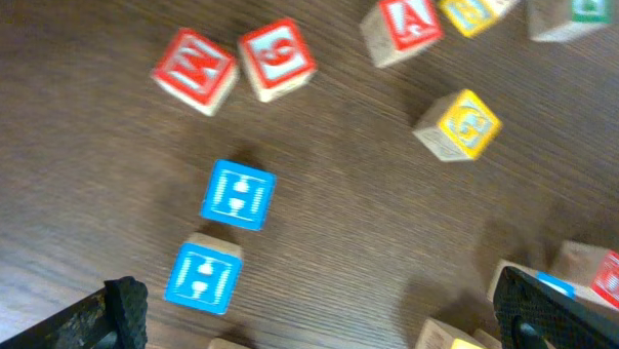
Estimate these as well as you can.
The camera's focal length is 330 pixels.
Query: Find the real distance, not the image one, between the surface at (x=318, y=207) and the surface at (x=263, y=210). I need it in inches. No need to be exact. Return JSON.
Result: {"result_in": 2}
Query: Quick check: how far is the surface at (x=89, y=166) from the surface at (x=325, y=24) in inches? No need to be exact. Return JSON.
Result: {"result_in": 6}
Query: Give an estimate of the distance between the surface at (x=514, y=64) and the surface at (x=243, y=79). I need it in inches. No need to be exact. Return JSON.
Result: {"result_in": 8}
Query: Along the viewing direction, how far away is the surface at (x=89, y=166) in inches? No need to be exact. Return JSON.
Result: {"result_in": 7}
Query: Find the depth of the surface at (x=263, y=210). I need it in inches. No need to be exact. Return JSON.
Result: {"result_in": 7}
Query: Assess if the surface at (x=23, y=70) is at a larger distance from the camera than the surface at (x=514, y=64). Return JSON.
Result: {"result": false}
